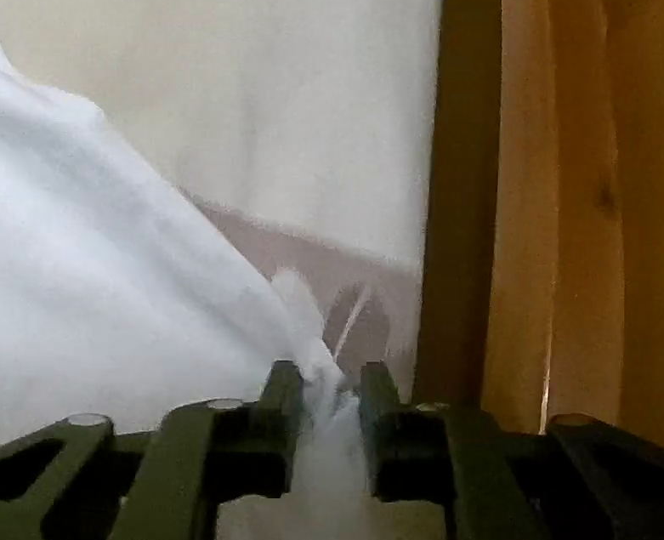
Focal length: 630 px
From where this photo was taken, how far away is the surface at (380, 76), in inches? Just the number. 9.9
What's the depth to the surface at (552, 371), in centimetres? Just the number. 14.7
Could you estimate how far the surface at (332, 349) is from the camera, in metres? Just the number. 0.208
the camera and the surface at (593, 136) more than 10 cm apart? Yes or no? Yes.
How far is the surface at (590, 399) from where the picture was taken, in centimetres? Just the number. 14.9
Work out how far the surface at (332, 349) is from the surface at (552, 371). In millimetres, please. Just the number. 81
